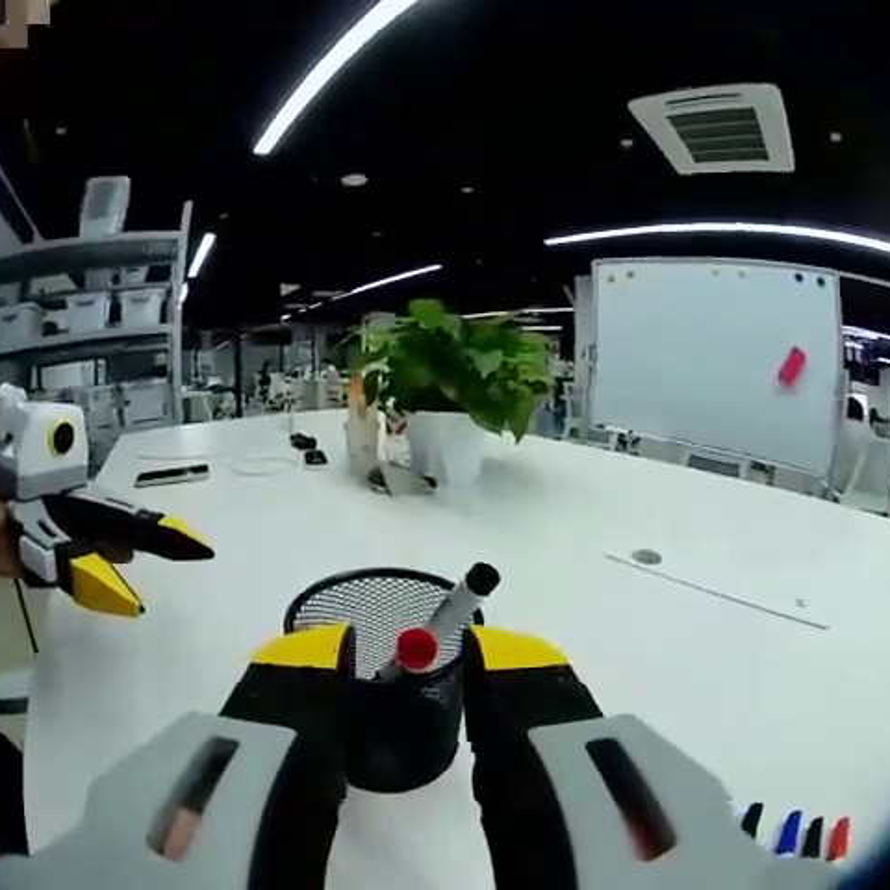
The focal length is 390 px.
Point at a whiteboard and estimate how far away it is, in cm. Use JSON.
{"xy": [696, 334], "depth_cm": 93.2}
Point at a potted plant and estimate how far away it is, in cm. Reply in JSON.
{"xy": [462, 379], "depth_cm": 62.5}
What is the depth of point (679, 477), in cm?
71.4
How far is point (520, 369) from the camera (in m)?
0.643
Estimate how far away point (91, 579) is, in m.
0.160
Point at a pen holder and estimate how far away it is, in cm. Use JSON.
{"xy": [399, 731], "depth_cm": 13.4}
